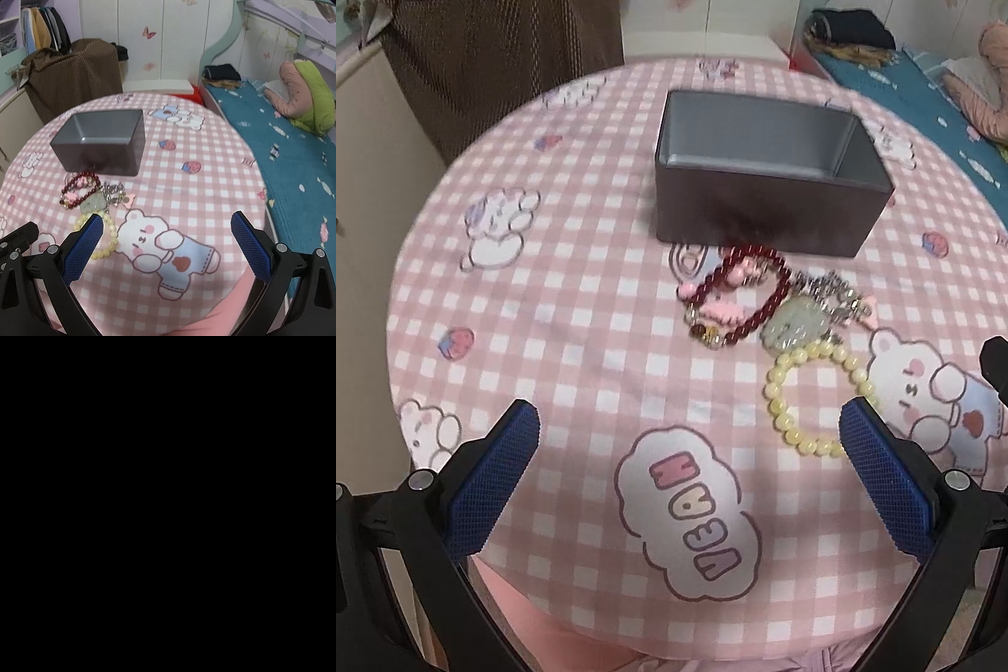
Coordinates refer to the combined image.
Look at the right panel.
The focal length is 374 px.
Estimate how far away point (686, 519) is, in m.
0.161
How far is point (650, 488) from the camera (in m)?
0.169
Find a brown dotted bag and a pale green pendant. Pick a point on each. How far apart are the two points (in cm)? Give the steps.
Brown dotted bag: pixel (499, 33), depth ≈ 57.2 cm
Pale green pendant: pixel (794, 324), depth ≈ 21.7 cm
Difference across the image ≈ 75.9 cm
Depth difference = 57.2 - 21.7 = 35.5 cm
Distance = √(difference across the image² + depth difference²) = √(75.9² + 35.5²) = 83.8 cm
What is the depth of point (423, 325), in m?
0.204
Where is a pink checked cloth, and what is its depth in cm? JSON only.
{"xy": [584, 328], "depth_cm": 21.3}
